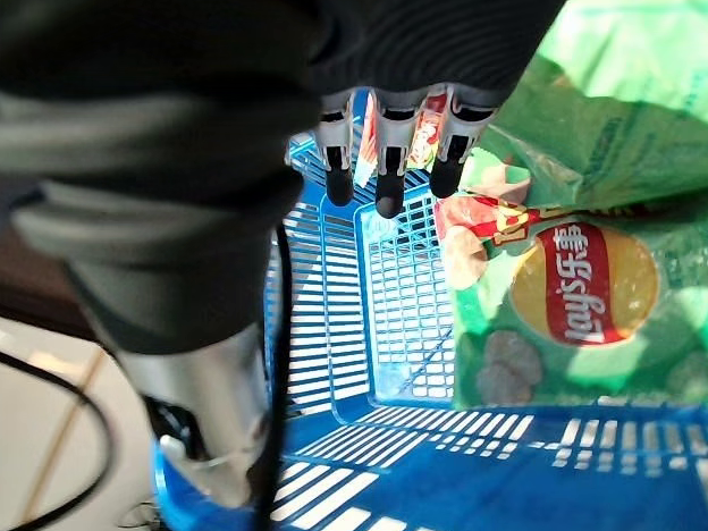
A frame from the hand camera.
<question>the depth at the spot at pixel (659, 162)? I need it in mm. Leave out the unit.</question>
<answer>176</answer>
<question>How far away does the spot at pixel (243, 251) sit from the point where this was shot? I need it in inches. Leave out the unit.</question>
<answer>3.0</answer>
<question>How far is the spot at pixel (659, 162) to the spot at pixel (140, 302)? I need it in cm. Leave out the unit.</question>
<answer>22.1</answer>
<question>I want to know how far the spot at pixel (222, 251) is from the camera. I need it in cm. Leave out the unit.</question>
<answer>7.1</answer>
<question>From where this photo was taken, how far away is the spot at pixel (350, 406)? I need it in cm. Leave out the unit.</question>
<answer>37.2</answer>
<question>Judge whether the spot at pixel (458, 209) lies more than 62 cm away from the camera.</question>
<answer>no</answer>
